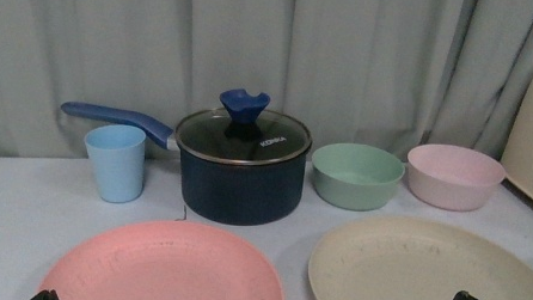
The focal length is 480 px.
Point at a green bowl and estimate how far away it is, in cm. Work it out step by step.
Location: (371, 175)
Opposite edges: (313, 176), (402, 176)
Size in the image = 402 - 313 = 89 px
Physical size ~ 11.2 cm
Distance from the camera = focal length * physical size / size in the image = 480 * 11.2 / 89 = 60.4 cm
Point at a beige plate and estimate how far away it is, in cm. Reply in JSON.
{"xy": [386, 276], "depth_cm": 49.0}
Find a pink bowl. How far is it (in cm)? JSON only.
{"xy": [453, 166], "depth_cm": 67.4}
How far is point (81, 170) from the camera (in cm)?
70.3
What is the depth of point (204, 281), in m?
0.49
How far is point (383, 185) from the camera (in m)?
0.58
